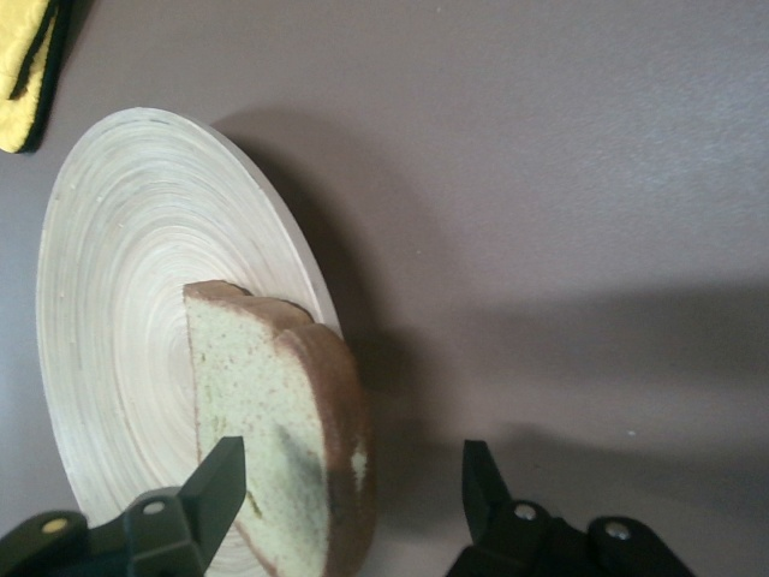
**Question:** Relative to the plate near column 133, row 301, is the bread near column 282, row 422 on the left or the right in the image?
**Answer:** right

**Question:** Direction in the image for moving the bread near column 282, row 422 to the plate near column 133, row 301? Answer up or down.
**Answer:** up

**Question:** Does the bread near column 282, row 422 lie closer to the camera than the plate near column 133, row 301, or farther from it?
**Answer:** closer

